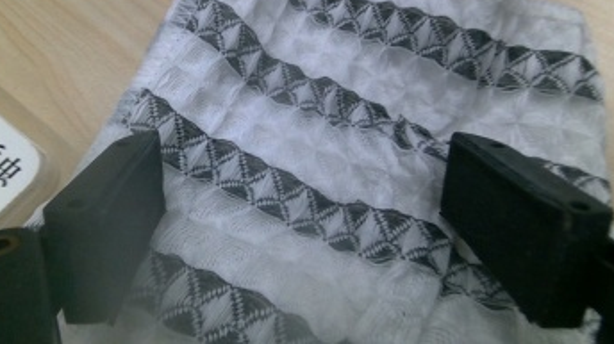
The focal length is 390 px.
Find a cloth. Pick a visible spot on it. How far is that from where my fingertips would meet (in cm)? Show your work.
Where the fingertips would meet: at (299, 159), depth ≈ 11.2 cm
Cloth: at (323, 63), depth ≈ 11.9 cm
Forward = object depth - fingertip depth = 11.9 - 11.2 = 0.7 cm
Right of the fingertips ≈ 0.8 cm
Down from the fingertips ≈ -2.9 cm
Total distance = √(forward² + right² + down²) = √(0.7² + 0.8² + (-2.9)²) = 3.1 cm
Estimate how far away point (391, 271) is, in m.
0.086
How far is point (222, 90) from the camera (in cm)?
10.3
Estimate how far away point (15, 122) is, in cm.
12.8
